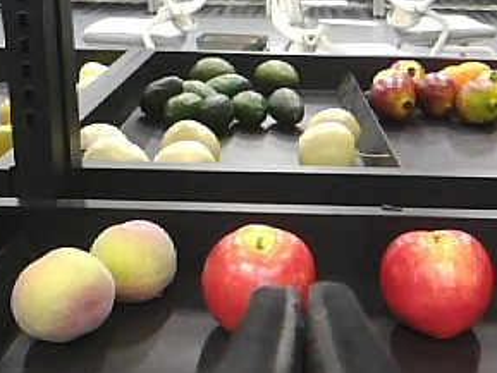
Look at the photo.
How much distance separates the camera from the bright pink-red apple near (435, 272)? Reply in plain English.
The camera is separated from the bright pink-red apple near (435, 272) by 700 mm.
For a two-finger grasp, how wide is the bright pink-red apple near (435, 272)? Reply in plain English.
The bright pink-red apple near (435, 272) is approximately 95 mm in width.
